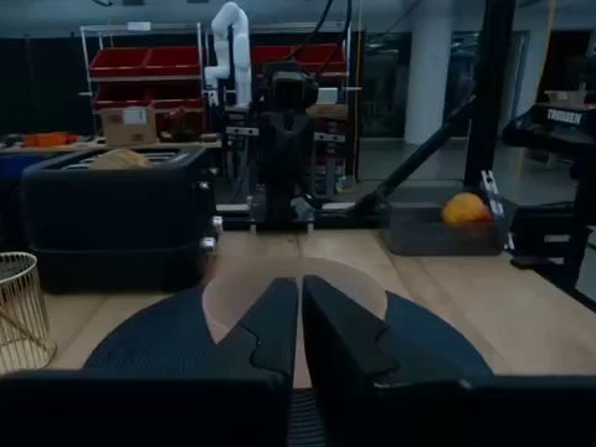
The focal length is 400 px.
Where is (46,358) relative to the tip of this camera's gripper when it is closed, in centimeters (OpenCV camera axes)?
(-24.8, 11.2, 26.3)

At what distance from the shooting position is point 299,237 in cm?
72.1

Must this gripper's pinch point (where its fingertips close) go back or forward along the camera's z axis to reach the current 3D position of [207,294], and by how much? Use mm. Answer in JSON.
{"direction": "forward", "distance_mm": 280}

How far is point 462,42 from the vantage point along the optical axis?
5.017 meters

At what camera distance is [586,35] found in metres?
4.902

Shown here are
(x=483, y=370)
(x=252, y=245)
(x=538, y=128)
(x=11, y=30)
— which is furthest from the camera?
(x=11, y=30)

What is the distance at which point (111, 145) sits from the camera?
104.54 inches

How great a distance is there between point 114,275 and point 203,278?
0.387 feet

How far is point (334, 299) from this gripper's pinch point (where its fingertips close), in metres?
0.022

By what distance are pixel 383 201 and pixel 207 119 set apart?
266.0 centimetres

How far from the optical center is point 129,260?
1.659 ft

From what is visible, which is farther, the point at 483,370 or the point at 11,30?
the point at 11,30

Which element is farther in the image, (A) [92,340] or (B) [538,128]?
(B) [538,128]

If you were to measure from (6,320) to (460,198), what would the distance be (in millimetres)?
654

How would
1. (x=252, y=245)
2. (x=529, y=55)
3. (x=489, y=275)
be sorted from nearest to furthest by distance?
(x=489, y=275)
(x=252, y=245)
(x=529, y=55)

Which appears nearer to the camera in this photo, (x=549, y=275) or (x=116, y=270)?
(x=116, y=270)

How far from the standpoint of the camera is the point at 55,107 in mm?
3954

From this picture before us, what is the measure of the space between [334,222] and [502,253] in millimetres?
282

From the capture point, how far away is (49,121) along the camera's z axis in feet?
12.897

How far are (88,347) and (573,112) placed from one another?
36.65 inches

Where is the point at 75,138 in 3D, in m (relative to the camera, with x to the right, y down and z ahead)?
(-1.694, -0.646, 2.926)

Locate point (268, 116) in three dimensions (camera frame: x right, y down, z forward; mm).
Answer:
(-42, -151, 567)

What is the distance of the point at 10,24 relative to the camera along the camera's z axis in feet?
13.632

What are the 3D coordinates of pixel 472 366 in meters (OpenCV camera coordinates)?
(0.160, 0.133, 0.381)

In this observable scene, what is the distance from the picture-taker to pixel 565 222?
784 millimetres

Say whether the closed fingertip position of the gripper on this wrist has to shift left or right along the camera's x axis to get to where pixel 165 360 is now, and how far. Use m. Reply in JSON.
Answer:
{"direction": "left", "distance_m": 0.130}

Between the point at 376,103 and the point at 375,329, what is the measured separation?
17.734ft
